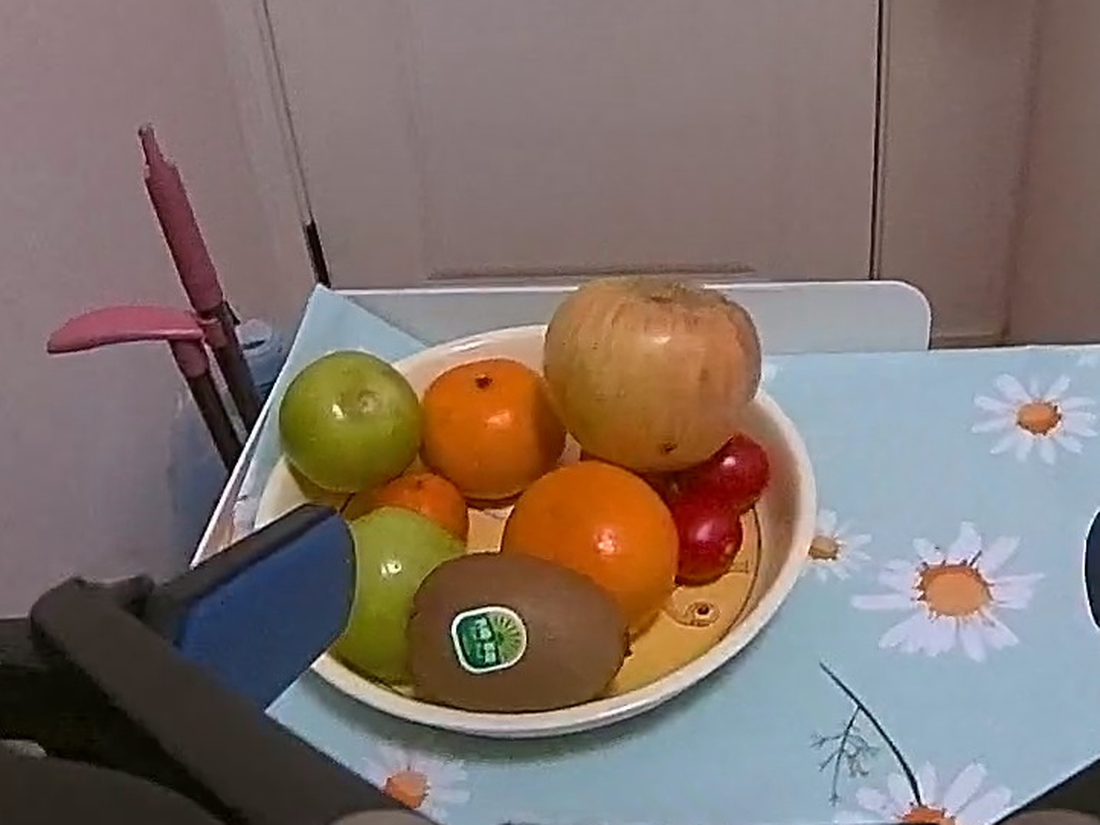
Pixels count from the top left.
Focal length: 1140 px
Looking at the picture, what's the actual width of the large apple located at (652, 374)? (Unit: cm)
7.2 centimetres or so.
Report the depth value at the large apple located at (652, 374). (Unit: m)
Roughly 0.361 metres from the viewpoint.
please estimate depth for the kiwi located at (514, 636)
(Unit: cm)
Close to 30.6 centimetres.
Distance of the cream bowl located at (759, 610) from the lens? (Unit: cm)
The camera is 34.4 centimetres from the cream bowl located at (759, 610).
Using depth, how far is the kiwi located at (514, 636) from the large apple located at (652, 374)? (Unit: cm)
approx 9.6 centimetres
